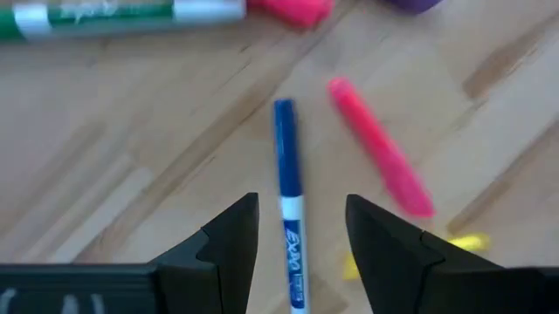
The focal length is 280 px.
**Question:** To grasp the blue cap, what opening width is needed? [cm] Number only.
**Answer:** 1.1

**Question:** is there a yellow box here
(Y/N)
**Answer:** N

